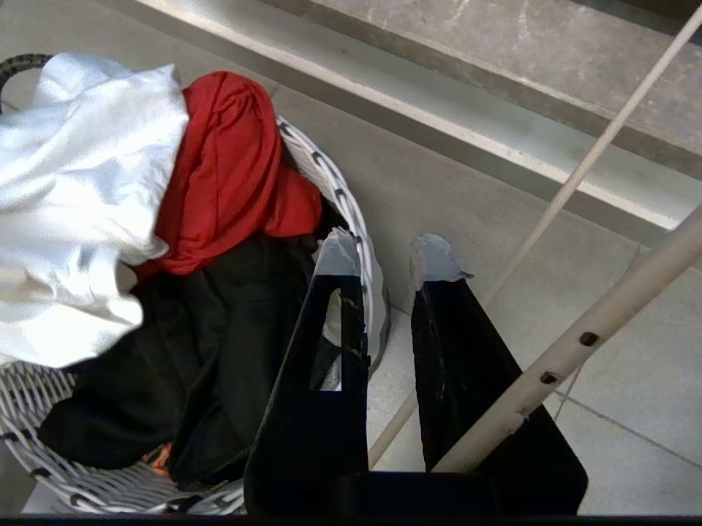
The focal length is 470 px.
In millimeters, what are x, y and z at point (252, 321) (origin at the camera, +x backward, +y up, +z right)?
(-374, -47, -77)

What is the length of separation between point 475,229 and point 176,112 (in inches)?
18.45

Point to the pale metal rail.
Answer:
[641,277]

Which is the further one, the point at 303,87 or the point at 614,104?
the point at 303,87

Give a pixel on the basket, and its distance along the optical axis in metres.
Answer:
[342,198], 0.363 metres

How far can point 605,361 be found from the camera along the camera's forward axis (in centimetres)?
63.9

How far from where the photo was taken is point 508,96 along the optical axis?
1.503 ft

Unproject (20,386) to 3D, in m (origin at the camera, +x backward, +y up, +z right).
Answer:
(-0.426, -0.113, -0.301)

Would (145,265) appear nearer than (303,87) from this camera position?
Yes

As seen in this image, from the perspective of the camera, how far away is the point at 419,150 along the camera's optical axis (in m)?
0.720

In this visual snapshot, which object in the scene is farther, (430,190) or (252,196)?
(430,190)

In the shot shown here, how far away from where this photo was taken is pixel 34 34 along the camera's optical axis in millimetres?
870

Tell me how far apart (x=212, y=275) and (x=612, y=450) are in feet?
1.848

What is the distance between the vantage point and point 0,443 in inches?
19.04

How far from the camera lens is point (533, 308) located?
66.4 centimetres

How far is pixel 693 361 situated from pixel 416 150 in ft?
1.541

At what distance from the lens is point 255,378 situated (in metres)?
0.365

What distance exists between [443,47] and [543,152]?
0.687 feet

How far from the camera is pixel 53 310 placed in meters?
0.335
